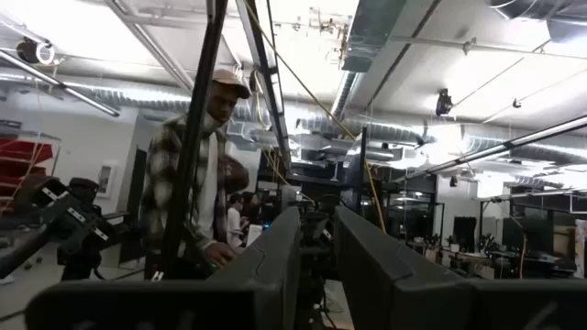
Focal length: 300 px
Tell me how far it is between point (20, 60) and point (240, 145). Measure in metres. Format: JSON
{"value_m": 3.38}

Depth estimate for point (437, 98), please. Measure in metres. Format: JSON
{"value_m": 4.38}

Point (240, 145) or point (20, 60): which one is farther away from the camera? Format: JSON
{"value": "point (240, 145)"}

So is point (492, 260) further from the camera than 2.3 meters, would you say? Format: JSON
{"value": true}

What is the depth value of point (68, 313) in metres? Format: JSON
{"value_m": 0.04}

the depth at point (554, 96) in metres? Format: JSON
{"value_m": 3.79}

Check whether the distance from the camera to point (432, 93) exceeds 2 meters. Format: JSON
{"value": true}

